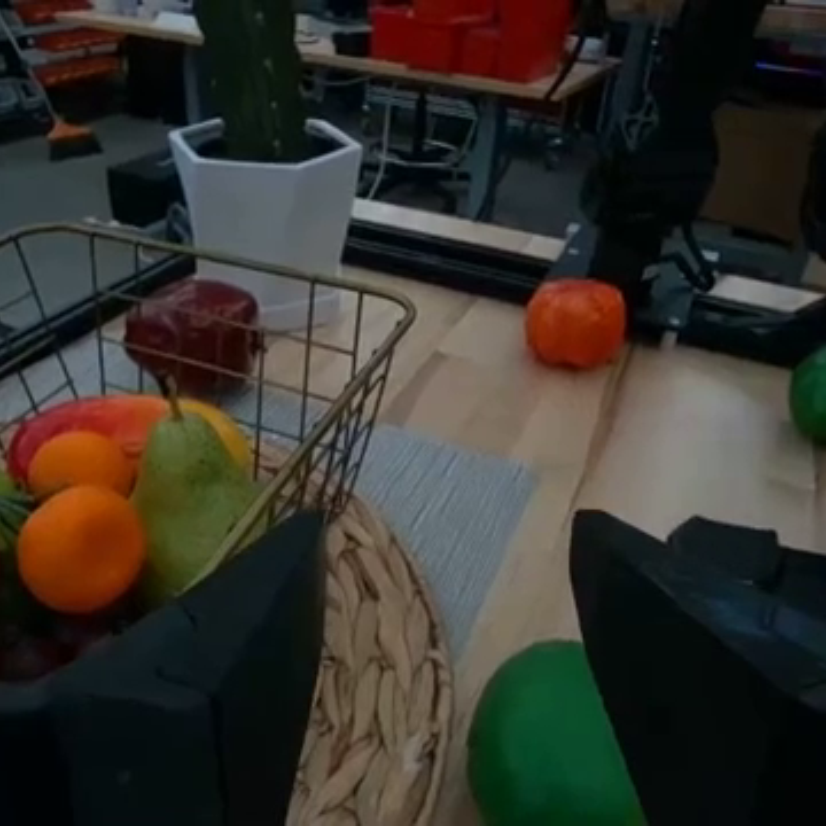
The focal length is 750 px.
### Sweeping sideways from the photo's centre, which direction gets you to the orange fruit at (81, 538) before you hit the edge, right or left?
Left

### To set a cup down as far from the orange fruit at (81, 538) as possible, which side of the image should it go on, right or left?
Right

